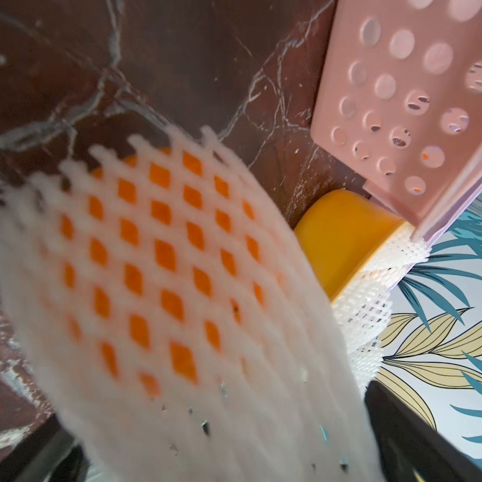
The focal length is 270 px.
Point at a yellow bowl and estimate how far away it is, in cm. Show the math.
Position in the image: (346, 226)
Endpoints: (310, 207), (368, 260)
Span in pixels = sqrt((368 - 310)**2 + (260 - 207)**2) = 79 px
Physical span ~ 6.2 cm
Depth = focal length * physical span / span in pixels = 270 * 6.2 / 79 = 21.2 cm
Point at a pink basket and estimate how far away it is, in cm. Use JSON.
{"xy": [442, 79], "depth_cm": 9.6}
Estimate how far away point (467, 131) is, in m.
0.095
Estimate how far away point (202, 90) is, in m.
0.105
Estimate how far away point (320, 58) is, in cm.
13.6
